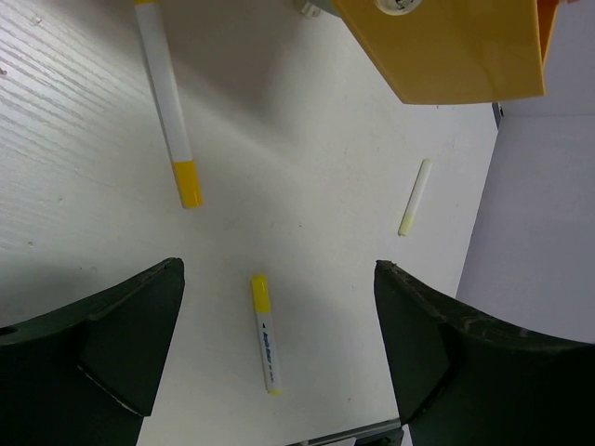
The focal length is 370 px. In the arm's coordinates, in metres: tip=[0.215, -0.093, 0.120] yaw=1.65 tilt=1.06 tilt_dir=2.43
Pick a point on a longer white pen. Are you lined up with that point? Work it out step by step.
Longer white pen: at (167, 102)
Going straight down, the gripper lands at: (136, 228)
Gap right in the image ~ 0.022 m
Gap up in the image ~ 0.073 m
Image right, in the arm's axes = (cos(yaw), sin(yaw)) = (cos(1.65), sin(1.65)) = (-0.079, 0.997)
Image up, in the arm's axes = (-sin(yaw), cos(yaw)) = (-0.997, -0.079)
Move = gap right * image right + gap up * image up = 0.022 * (-0.079, 0.997) + 0.073 * (-0.997, -0.079) = (-0.075, 0.016) m
New position = tip + move = (0.215, -0.093) + (-0.075, 0.016) = (0.140, -0.077) m
Length of the move = sqrt((-0.075)**2 + 0.016**2) = 0.077 m
Lined up (within 0.02 m)? 0.077 >= 0.02, so no
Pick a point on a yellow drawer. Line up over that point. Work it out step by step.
Yellow drawer: at (446, 46)
Going straight down, the gripper lands at: (136, 228)
Gap right in the image ~ 0.085 m
Gap up in the image ~ 0.094 m
Image right, in the arm's axes = (cos(yaw), sin(yaw)) = (cos(1.65), sin(1.65)) = (-0.079, 0.997)
Image up, in the arm's axes = (-sin(yaw), cos(yaw)) = (-0.997, -0.079)
Move = gap right * image right + gap up * image up = 0.085 * (-0.079, 0.997) + 0.094 * (-0.997, -0.079) = (-0.100, 0.077) m
New position = tip + move = (0.215, -0.093) + (-0.100, 0.077) = (0.115, -0.016) m
Length of the move = sqrt((-0.100)**2 + 0.077**2) = 0.126 m
Already lined up (within 0.02 m)? 0.126 >= 0.02, so no
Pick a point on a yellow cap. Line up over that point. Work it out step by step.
Yellow cap: at (261, 295)
Going straight down, the gripper lands at: (136, 228)
Gap right in the image ~ 0.098 m
Gap up in the image ~ -0.073 m
Image right, in the arm's axes = (cos(yaw), sin(yaw)) = (cos(1.65), sin(1.65)) = (-0.079, 0.997)
Image up, in the arm's axes = (-sin(yaw), cos(yaw)) = (-0.997, -0.079)
Move = gap right * image right + gap up * image up = 0.098 * (-0.079, 0.997) + (-0.073) * (-0.997, -0.079) = (0.065, 0.103) m
New position = tip + move = (0.215, -0.093) + (0.065, 0.103) = (0.280, 0.010) m
Length of the move = sqrt(0.065**2 + 0.103**2) = 0.122 m
Already lined up (within 0.02 m)? 0.122 >= 0.02, so no
